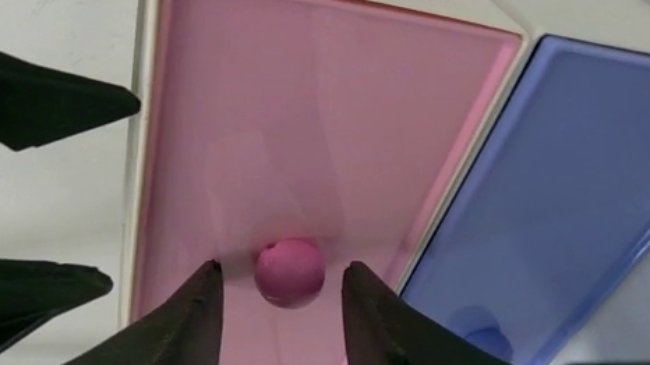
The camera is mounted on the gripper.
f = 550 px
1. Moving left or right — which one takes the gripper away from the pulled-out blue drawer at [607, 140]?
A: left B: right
A
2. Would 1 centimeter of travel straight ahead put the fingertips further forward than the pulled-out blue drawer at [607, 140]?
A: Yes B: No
B
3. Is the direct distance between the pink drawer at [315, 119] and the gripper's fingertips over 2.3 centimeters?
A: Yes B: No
A
